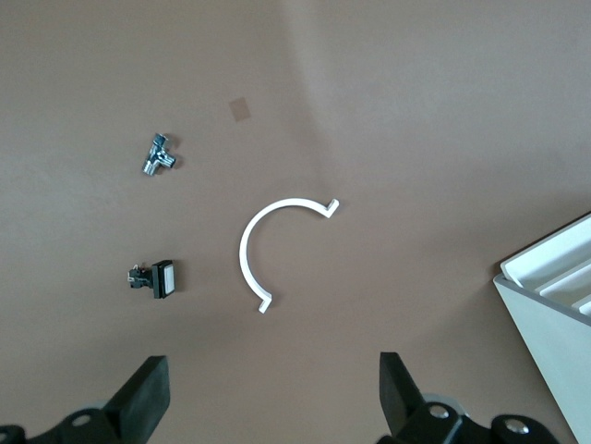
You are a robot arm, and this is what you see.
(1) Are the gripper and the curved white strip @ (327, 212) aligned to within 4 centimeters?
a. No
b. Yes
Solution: a.
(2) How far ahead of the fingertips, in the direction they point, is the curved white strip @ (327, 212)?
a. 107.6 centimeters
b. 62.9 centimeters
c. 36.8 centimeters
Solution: c.
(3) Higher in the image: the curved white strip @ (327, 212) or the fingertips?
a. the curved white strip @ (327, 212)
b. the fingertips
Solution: a.
